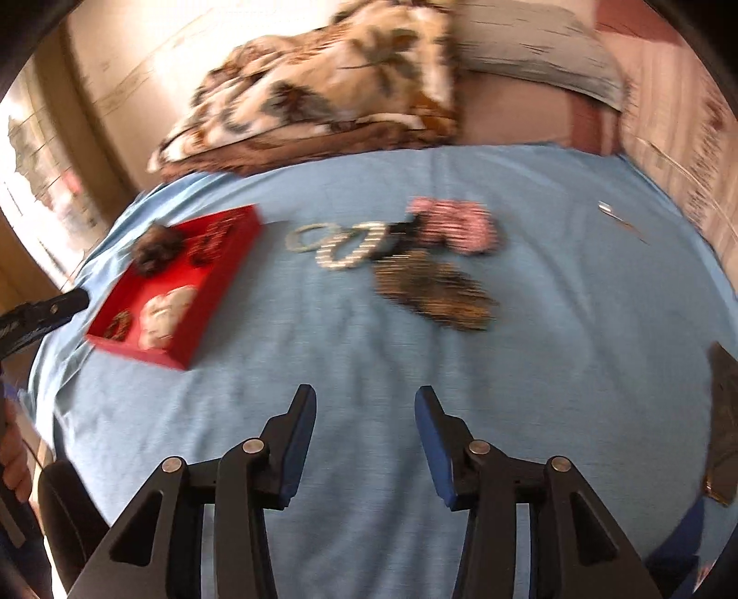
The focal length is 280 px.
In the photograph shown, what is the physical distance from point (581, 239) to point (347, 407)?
0.293 metres

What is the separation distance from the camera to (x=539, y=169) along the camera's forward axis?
0.335 meters

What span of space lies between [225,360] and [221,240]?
157mm

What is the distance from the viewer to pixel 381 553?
0.120 m

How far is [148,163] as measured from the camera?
853 mm

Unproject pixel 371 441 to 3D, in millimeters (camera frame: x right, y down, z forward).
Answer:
(5, 78, 167)

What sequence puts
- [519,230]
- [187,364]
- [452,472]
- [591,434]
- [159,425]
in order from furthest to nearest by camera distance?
[519,230]
[187,364]
[159,425]
[591,434]
[452,472]

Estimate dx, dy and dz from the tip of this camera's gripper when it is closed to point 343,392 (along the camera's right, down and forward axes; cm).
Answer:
(-1.6, 1.6, 6.4)

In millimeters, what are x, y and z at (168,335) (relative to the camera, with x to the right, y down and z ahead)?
(-178, 15, 212)

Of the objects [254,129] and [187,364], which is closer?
[187,364]

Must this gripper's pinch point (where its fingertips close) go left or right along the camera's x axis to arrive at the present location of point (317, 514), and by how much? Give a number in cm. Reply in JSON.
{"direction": "left", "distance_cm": 3.0}

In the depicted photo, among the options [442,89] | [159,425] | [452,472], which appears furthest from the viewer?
[442,89]

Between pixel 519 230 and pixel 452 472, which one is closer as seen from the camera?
pixel 452 472

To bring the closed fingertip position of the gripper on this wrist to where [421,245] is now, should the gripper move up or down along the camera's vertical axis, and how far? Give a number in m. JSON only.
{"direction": "up", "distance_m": 0.104}

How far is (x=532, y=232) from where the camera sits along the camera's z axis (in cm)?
25.4

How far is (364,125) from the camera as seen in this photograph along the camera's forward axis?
439 mm

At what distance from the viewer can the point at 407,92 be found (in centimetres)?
38.7

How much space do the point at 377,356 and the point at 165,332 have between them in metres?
0.191

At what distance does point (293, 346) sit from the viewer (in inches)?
9.00

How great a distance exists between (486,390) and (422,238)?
0.145 metres

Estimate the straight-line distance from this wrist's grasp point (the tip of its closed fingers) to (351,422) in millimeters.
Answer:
59

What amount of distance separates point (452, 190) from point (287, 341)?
0.899 ft

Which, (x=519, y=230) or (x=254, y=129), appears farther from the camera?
(x=254, y=129)

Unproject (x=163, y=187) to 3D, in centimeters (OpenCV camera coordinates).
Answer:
(-58.5, -38.1, 60.5)

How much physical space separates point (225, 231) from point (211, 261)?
0.051 m

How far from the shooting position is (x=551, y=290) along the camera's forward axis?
0.207 meters

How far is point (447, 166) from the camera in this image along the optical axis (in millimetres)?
376
